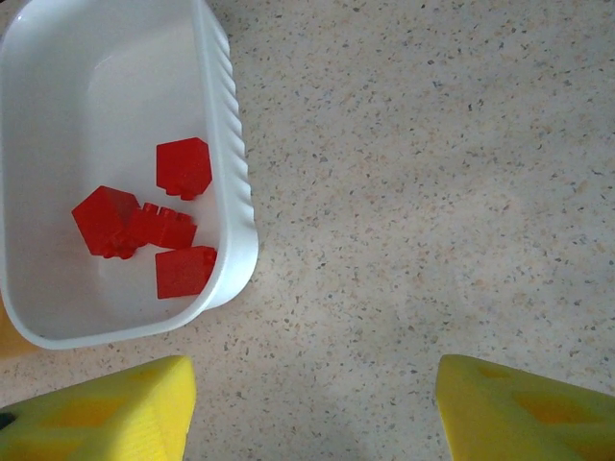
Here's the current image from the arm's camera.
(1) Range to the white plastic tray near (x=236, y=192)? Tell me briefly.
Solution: Depth: 21.9 cm.
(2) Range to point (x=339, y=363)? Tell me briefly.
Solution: 23.0 cm, roughly.
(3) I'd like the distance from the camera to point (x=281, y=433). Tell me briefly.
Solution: The camera is 23.5 cm from point (x=281, y=433).
